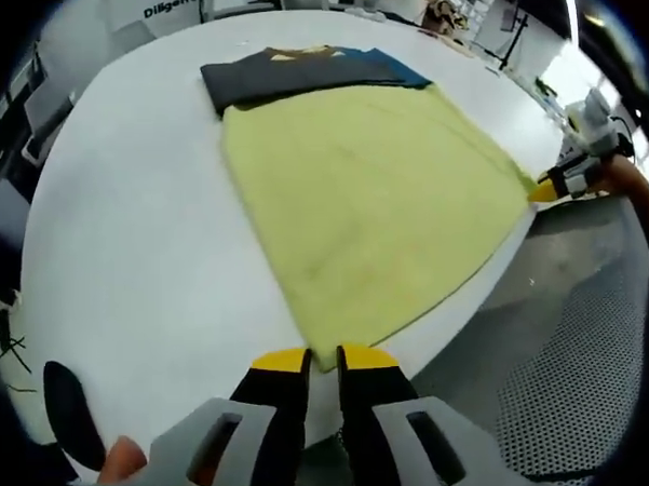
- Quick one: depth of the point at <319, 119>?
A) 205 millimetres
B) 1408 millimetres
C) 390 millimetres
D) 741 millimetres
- A)
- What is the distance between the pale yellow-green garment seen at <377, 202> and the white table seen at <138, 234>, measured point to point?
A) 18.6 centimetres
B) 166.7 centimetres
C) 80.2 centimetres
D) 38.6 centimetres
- A)
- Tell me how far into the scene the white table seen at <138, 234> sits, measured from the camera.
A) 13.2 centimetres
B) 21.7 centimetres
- A)
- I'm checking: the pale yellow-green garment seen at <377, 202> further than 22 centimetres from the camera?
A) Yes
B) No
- B)
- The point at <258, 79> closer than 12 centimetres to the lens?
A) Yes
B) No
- B)
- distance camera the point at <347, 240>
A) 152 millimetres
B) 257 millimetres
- A)
